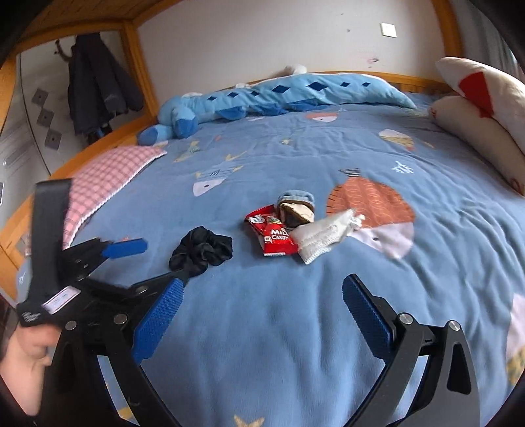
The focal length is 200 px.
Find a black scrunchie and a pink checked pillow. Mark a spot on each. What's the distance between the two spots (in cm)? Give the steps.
Black scrunchie: pixel (201, 248), depth ≈ 22.1 cm
Pink checked pillow: pixel (108, 172), depth ≈ 54.4 cm
Offset in the image plane ≈ 51.1 cm
Depth offset = 54.4 - 22.1 = 32.3 cm
Straight-line distance = √(offset in the image plane² + depth offset²) = √(51.1² + 32.3²) = 60.5 cm
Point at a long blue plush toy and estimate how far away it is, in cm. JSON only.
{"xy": [301, 92], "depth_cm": 79.0}
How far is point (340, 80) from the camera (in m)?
0.725
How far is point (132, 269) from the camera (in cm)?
26.6
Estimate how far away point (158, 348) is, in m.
0.164
